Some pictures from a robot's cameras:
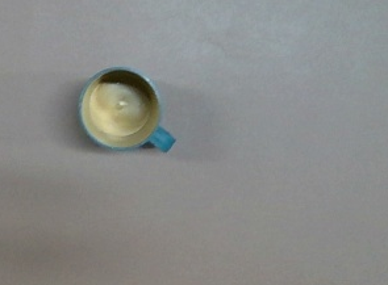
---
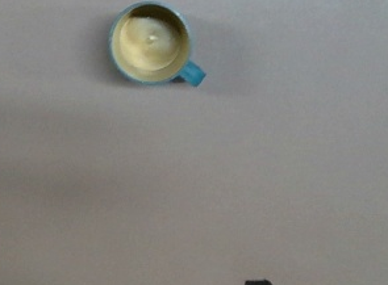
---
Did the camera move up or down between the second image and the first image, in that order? Up.
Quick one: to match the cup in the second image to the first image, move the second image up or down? Down.
